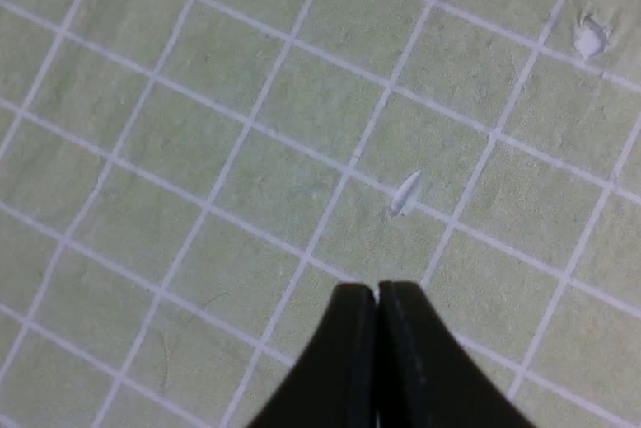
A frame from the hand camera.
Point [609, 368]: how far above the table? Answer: approx. 0.0 in
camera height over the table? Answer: approx. 12.3 in
